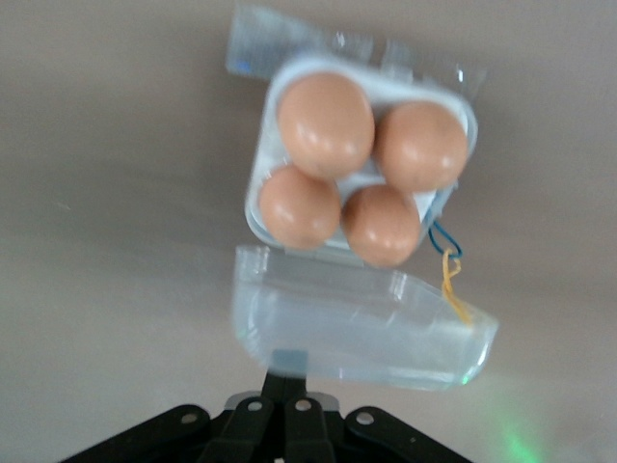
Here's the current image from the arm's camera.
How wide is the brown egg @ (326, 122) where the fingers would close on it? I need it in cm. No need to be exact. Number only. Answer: 4
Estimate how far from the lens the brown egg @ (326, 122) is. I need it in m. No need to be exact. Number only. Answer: 0.16
